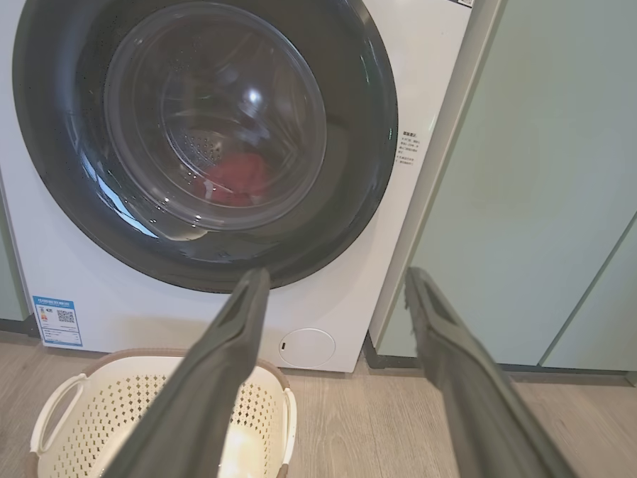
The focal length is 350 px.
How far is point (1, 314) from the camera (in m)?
0.612
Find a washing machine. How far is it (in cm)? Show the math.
Pixel: (211, 116)
Endpoints: (0, 181), (415, 181)
Apparent size = 415 - 0 = 415 px
Physical size ≈ 62.3 cm
Distance from the camera = focal length · physical size / apparent size = 350 · 62.3 / 415 = 52.5 cm
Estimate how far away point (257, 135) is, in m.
0.513
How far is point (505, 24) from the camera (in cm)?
46.5
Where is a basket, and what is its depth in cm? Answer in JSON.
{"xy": [117, 386], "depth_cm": 54.3}
